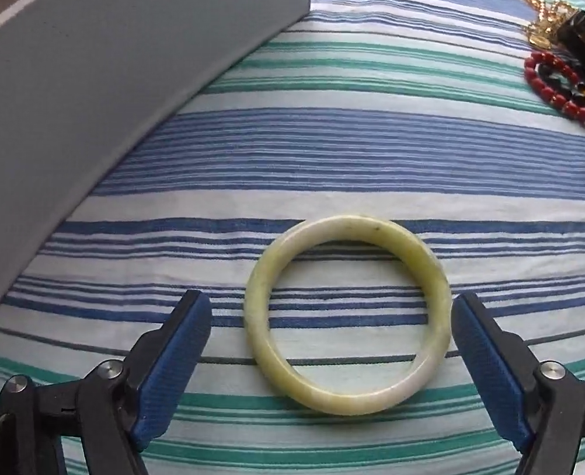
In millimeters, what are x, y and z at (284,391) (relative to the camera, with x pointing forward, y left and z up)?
(117, 4, -53)

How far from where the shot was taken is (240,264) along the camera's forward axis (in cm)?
14.4

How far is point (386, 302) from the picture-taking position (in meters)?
0.135

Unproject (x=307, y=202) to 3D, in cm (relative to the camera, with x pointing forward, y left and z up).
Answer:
(15.6, -0.7, 1.5)

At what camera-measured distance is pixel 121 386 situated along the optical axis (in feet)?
0.235

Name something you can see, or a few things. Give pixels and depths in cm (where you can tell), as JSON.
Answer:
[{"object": "striped bedsheet", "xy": [390, 140], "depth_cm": 17.1}, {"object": "pale green stone bangle", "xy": [348, 315]}]

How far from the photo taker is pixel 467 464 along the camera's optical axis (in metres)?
0.105

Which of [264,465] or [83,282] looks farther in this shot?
[83,282]

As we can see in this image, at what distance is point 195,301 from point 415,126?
0.138 meters

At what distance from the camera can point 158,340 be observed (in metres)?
0.088

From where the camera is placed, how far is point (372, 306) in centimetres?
13.5

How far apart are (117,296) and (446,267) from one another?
0.454 feet

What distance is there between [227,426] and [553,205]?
7.20 inches

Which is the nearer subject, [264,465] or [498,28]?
[264,465]

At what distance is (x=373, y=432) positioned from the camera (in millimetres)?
114

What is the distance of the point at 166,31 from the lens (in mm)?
141

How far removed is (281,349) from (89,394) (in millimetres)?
76

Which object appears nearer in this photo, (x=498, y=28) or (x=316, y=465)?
(x=316, y=465)
